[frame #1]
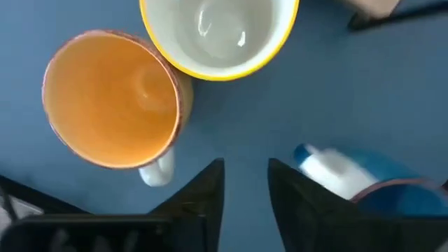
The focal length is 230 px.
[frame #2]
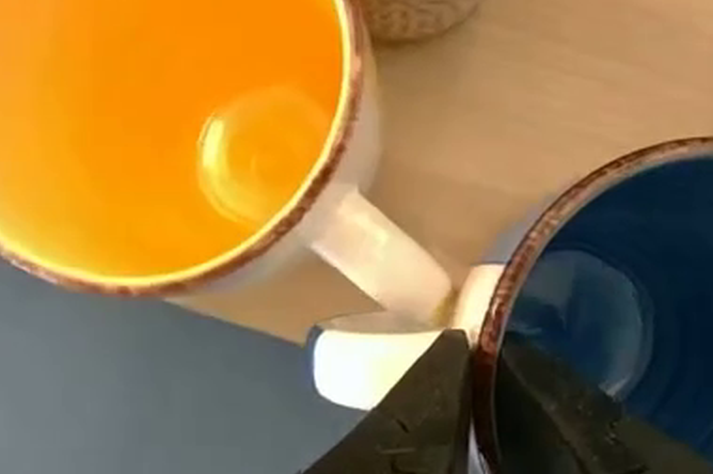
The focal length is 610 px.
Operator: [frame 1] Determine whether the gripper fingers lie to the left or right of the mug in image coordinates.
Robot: right
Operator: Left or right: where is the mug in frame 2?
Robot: right
